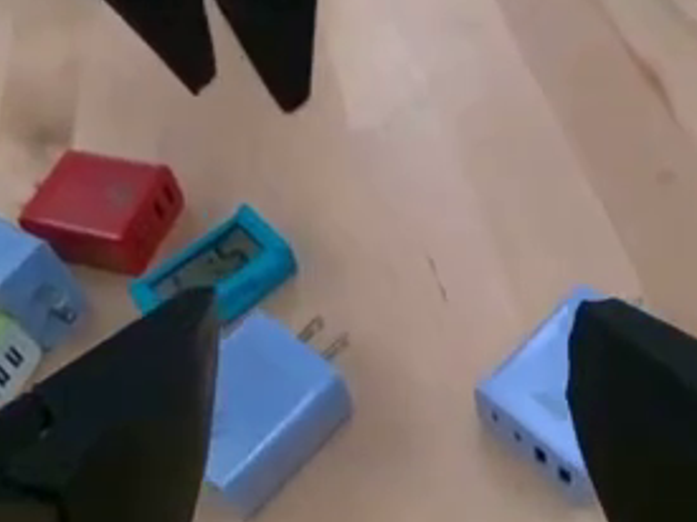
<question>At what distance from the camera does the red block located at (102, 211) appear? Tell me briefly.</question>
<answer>That's 35.4 centimetres.</answer>
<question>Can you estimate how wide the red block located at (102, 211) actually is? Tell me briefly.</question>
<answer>roughly 6.2 centimetres</answer>
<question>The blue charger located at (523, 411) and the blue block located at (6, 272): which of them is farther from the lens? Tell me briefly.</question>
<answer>Farther: the blue block</answer>
